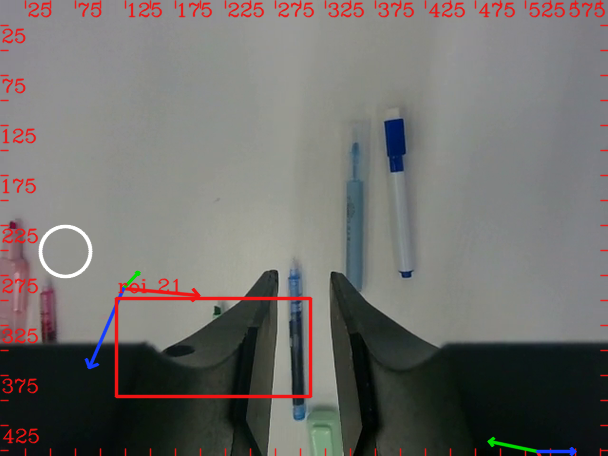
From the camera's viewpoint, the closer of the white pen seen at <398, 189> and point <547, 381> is point <547, 381>.
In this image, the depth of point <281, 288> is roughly 27.4 centimetres.
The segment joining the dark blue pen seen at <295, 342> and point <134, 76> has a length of 23.0 centimetres.
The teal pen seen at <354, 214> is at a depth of 25.1 centimetres.
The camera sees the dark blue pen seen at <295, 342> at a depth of 27.2 centimetres.
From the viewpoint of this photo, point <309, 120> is 25.5 centimetres away.
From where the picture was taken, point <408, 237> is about 24.9 centimetres away.
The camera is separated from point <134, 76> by 27.4 centimetres.
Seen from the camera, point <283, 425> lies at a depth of 28.8 centimetres.
